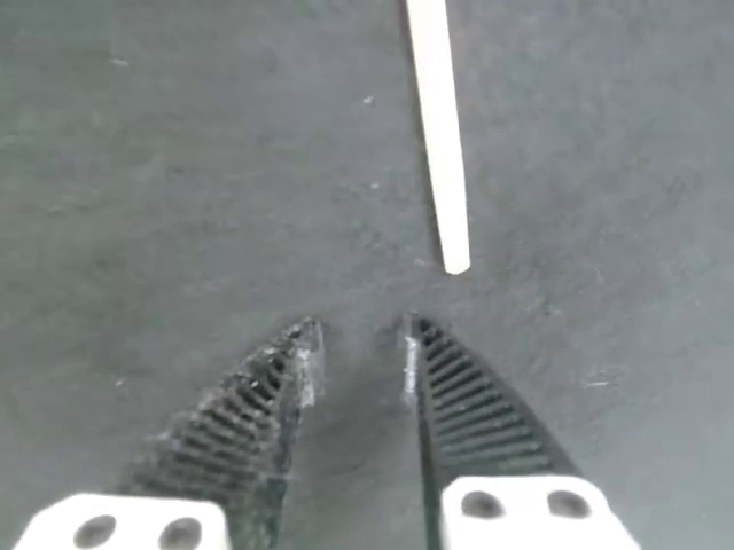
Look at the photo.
The surface at (x=334, y=360) lies at roughly 135 mm from the camera.
The distance between the camera and the surface at (x=65, y=124) comes out to 99 mm.
The nearer to the camera, of the surface at (x=584, y=316) and the surface at (x=438, y=183), is the surface at (x=438, y=183).
The camera is separated from the surface at (x=537, y=516) by 74 mm.
Of the surface at (x=565, y=485) and the surface at (x=371, y=325), the one in front from the camera's view is the surface at (x=565, y=485).
The distance separating the surface at (x=371, y=325) and the surface at (x=334, y=360) is roughly 13 mm.
